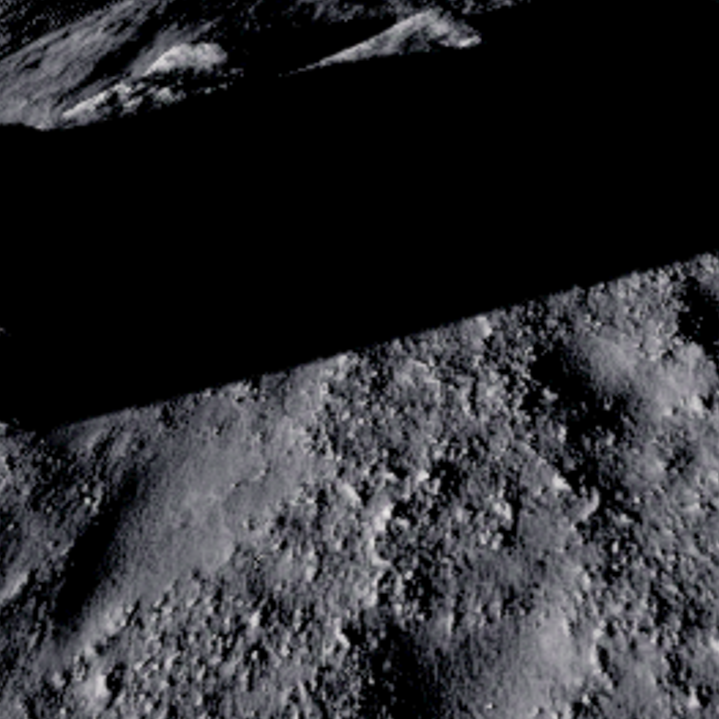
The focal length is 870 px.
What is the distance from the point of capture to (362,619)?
499cm

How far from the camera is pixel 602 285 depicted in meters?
6.16

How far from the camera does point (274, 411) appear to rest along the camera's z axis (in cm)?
648

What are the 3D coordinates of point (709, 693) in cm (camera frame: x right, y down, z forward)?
(161, 151, 394)

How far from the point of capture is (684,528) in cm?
455

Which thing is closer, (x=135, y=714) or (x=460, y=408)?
(x=135, y=714)

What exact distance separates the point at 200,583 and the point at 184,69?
27.1 ft

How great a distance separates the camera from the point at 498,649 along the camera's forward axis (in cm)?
453

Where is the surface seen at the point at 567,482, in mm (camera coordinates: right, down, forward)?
(1228, 705, 5063)

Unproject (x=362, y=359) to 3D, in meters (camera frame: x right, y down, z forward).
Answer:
(0.07, -0.03, 6.54)

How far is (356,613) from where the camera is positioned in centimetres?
503

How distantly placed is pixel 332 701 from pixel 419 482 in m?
1.31

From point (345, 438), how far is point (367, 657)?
1570 mm

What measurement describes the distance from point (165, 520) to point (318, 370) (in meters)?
1.39

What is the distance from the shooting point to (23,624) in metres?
5.95

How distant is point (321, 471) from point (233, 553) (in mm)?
684

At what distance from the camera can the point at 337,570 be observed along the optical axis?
17.4ft

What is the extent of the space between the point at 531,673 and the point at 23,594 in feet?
10.9

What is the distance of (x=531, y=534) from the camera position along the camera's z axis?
4.91 m
